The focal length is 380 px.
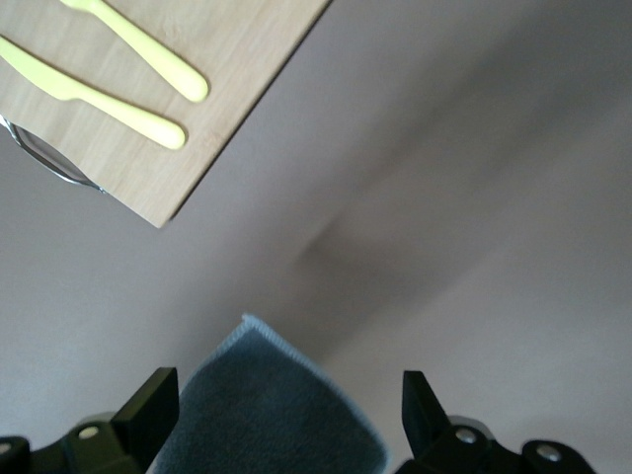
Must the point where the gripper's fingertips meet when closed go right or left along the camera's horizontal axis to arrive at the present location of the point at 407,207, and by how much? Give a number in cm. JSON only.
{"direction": "right", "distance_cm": 9.5}

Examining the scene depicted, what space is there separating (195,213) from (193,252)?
43 mm

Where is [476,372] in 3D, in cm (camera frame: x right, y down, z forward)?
(18.1, 15.4, 43.5)

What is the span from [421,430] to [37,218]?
1.414 feet

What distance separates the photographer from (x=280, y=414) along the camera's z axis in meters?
0.182

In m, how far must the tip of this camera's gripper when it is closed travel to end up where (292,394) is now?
0.029

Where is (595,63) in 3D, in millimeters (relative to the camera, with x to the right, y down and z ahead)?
(222, -140, 303)

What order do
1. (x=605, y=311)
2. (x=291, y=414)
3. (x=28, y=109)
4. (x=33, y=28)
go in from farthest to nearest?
1. (x=605, y=311)
2. (x=28, y=109)
3. (x=33, y=28)
4. (x=291, y=414)

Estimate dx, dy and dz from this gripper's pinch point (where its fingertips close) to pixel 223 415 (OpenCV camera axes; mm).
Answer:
(-33, 22, 12)

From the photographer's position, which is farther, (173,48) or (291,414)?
(173,48)

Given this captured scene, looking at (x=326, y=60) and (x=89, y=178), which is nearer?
(x=326, y=60)

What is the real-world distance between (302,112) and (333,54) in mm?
52

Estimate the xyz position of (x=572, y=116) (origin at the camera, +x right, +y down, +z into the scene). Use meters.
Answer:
(0.214, -0.104, 0.320)

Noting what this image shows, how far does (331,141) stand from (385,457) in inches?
9.82

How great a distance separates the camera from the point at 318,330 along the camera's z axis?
0.426m

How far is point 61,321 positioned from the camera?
44.6 cm

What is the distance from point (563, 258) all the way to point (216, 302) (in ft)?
1.178

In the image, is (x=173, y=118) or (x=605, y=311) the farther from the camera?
(x=605, y=311)

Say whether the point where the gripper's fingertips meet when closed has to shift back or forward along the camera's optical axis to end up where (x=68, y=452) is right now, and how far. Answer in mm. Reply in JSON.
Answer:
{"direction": "back", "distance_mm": 66}

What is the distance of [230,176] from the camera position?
361 millimetres

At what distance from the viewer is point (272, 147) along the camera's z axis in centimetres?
34.7

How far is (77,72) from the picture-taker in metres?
0.319

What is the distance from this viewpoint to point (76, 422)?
0.517 m

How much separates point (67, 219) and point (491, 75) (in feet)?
1.390

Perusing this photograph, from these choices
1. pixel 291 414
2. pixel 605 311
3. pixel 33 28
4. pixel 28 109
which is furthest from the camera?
pixel 605 311

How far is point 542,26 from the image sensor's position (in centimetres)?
29.5

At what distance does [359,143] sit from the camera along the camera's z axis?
341mm
